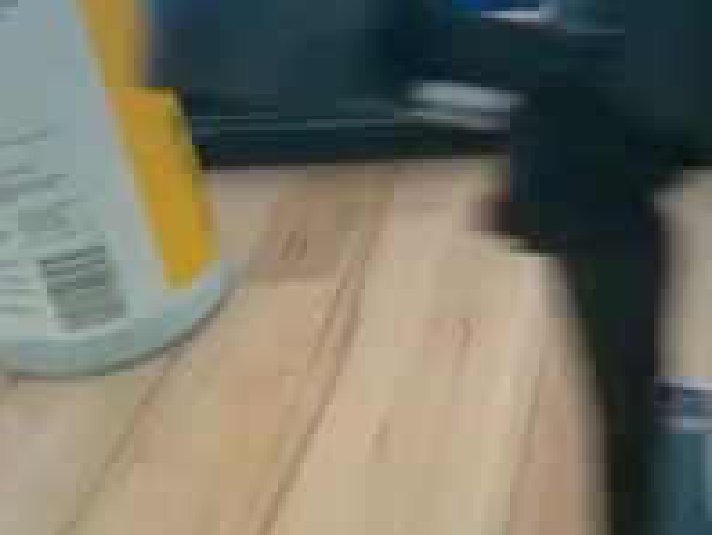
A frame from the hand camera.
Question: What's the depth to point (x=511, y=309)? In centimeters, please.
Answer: 46.0 centimeters

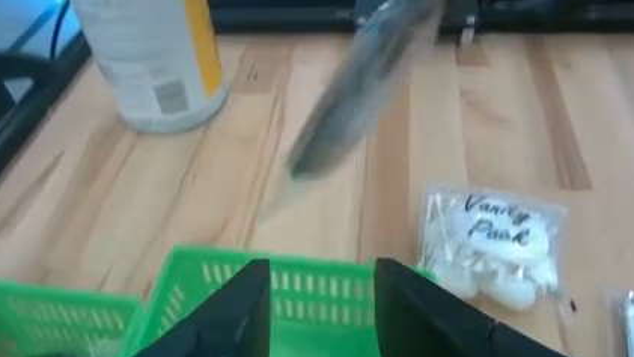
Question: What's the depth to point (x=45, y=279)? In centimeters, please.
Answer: 34.0 centimeters

